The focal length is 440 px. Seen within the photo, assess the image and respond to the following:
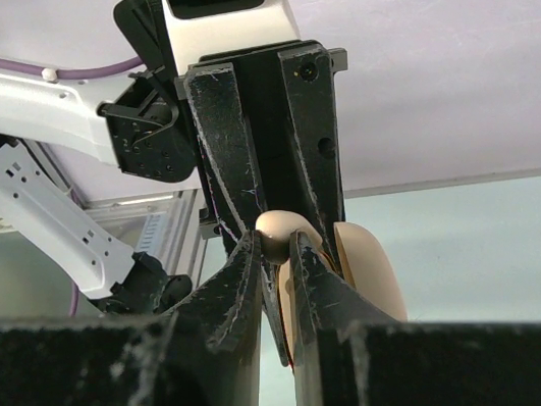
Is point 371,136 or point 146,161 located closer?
point 146,161

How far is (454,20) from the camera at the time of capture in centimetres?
60.3

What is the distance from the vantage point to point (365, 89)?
69.0 centimetres

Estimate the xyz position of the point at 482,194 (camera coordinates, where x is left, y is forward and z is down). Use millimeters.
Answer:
(-342, 698, -14)

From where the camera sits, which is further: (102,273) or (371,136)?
(371,136)

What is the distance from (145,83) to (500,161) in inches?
26.35

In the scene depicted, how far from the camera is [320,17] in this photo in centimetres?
61.7

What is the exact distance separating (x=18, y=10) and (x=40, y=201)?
1.184 ft

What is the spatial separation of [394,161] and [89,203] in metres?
0.615

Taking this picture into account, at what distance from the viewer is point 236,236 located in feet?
0.638

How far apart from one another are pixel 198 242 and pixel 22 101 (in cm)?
45.5

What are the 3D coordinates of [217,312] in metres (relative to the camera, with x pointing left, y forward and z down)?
(0.010, 0.080, 0.020)

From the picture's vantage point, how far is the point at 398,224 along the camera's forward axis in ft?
2.259

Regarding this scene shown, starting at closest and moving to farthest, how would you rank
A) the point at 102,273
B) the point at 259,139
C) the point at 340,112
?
the point at 259,139, the point at 102,273, the point at 340,112

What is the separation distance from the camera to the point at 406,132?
0.738 meters

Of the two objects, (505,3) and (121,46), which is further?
(121,46)

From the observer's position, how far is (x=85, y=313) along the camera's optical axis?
694mm

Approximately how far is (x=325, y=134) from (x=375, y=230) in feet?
1.748

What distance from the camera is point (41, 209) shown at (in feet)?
1.501

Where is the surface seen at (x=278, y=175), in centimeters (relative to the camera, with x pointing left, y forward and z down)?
(-0.4, 18.8, -1.2)

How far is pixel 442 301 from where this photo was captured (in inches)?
22.80

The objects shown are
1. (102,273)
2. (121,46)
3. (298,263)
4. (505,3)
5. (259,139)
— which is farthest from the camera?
(121,46)
